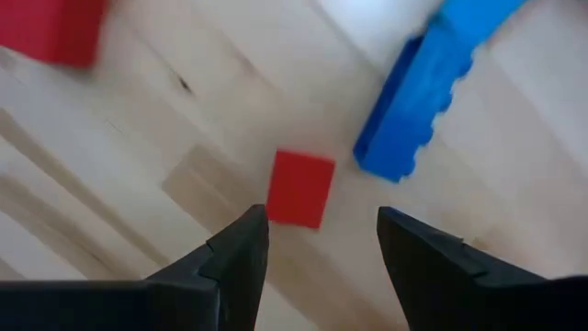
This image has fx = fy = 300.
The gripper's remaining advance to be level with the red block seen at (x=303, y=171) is 4.4 cm.
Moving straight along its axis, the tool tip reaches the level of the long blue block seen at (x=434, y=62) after 3.2 cm.
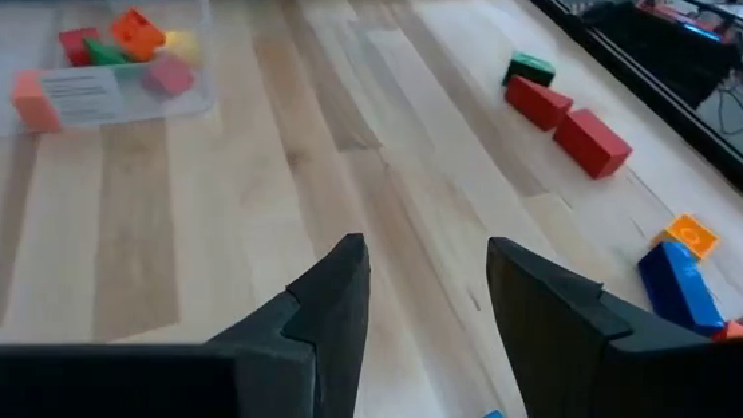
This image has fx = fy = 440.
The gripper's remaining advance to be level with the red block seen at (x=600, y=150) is 27.2 cm.
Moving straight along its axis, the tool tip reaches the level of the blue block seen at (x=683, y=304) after 14.1 cm.
